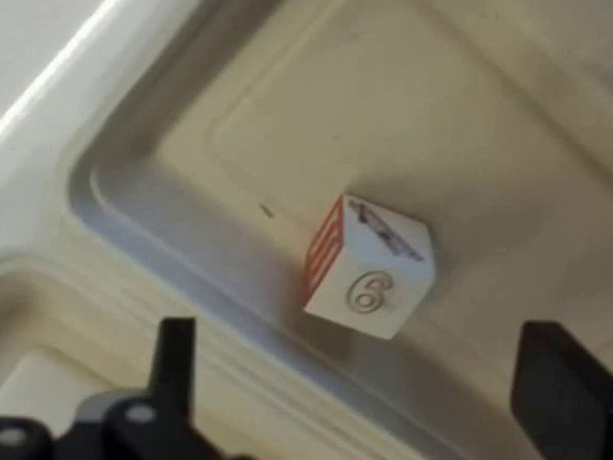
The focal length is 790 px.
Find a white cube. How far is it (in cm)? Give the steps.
Pixel: (370, 267)
Edges: (349, 327), (392, 210)
Apparent size = √((392 − 349)² + (327 − 210)²) = 125 px
Physical size ≈ 4.0 cm
Depth = focal length × physical size ÷ apparent size = 790 × 4.0 ÷ 125 = 25.3 cm
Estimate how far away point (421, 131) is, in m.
0.241
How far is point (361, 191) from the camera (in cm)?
25.5
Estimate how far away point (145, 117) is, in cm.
23.5
